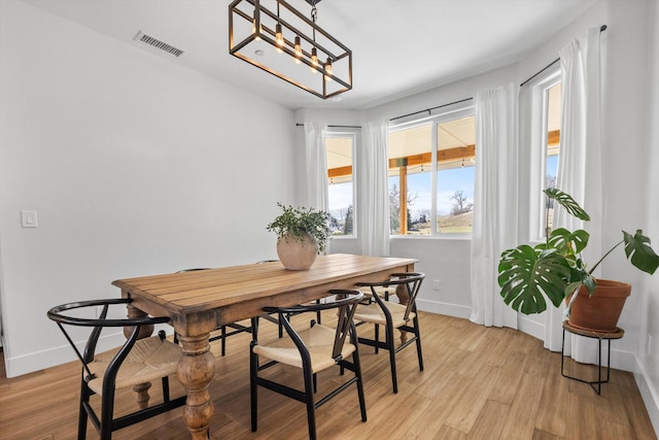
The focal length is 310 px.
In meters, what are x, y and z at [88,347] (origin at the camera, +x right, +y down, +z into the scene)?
(-1.19, 0.63, 1.52)

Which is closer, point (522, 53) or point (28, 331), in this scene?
point (28, 331)

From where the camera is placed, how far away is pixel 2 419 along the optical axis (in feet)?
5.93

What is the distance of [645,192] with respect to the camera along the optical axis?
218cm

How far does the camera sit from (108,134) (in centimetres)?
279

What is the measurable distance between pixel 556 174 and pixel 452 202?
47.4 inches

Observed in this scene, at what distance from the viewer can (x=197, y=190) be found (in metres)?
3.44

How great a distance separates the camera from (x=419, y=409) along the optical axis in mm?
1859

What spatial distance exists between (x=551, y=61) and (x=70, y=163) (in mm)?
4305

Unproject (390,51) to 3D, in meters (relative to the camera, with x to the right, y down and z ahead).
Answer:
(0.61, -1.68, 3.07)

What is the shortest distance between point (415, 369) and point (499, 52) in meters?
3.07

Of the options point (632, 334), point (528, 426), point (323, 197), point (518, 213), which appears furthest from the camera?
point (323, 197)

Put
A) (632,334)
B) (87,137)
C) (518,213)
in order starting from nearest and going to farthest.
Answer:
(632,334), (87,137), (518,213)

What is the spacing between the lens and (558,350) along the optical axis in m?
2.62

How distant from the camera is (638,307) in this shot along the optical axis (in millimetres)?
2238

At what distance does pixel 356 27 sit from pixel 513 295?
2.46 meters

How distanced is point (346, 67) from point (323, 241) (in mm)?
2193

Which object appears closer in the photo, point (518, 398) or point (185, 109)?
point (518, 398)

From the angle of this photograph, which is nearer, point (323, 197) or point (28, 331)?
point (28, 331)

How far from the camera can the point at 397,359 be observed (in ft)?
8.41

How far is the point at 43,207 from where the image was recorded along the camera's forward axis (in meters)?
2.46

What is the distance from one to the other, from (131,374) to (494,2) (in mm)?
3335

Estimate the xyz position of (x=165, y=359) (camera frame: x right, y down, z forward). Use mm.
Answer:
(-805, 681, 1516)
